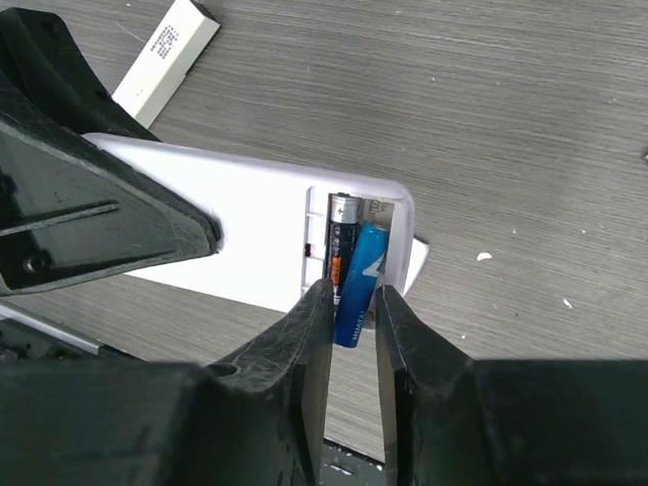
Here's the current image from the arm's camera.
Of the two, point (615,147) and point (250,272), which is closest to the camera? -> point (250,272)
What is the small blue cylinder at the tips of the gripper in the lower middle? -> A battery
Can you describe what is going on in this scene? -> Black gripper fingers are at a blue battery that sits partly in the open compartment of a white plastic device, next to a black and silver battery. Another black gripper or clamp holds the device from the left. Everything is above a grey wood-grain surface, with a white printed box-like object near the top left.
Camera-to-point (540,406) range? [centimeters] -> approx. 3.1 cm
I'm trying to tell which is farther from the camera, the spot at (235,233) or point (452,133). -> point (452,133)
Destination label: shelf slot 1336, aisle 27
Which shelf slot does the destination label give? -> The label gives shelf slot 1336.
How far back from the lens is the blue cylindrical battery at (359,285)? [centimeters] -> approx. 14.5 cm
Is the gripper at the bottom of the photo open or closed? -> Nearly closed, around the battery
